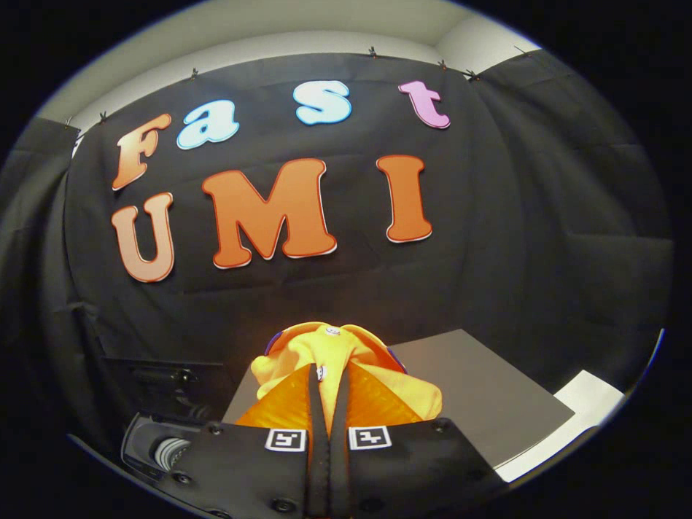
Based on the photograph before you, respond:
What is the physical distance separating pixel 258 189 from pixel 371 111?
19.13 inches

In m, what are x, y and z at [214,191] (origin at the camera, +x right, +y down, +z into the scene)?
(-0.392, -0.243, 0.619)

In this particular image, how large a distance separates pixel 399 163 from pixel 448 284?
47.9 cm

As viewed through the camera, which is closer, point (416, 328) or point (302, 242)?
point (302, 242)

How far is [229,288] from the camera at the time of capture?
657 millimetres

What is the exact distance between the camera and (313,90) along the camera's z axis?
25.05 inches

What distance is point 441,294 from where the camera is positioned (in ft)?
2.48

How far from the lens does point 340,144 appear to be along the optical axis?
660 mm

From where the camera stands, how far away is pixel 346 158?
666 millimetres

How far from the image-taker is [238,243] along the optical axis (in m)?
0.64

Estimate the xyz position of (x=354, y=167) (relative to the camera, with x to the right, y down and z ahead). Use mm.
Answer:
(30, -319, 672)

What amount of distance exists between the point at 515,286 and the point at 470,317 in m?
0.27

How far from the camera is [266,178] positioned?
0.64 metres

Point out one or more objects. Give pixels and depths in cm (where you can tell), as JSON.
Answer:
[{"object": "grey worktop", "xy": [483, 397], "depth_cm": 19.9}, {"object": "dark washing machine", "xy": [165, 434]}]

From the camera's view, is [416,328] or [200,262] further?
[416,328]

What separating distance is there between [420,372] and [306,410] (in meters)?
0.26

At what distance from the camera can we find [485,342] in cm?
80.5
